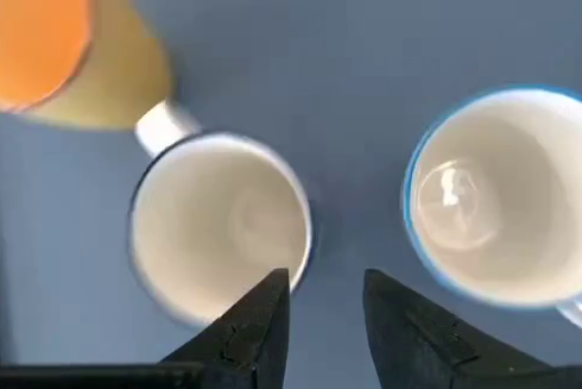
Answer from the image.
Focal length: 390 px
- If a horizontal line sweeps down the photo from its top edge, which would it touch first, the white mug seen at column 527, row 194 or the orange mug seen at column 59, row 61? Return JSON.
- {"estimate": "the orange mug"}
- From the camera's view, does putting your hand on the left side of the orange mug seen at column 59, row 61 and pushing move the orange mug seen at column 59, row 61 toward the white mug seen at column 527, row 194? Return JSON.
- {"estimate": "yes"}
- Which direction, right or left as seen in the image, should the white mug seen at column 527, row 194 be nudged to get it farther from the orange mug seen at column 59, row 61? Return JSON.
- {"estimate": "right"}
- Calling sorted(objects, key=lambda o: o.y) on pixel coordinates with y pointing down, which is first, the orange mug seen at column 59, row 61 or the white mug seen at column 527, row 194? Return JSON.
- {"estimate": "the orange mug"}
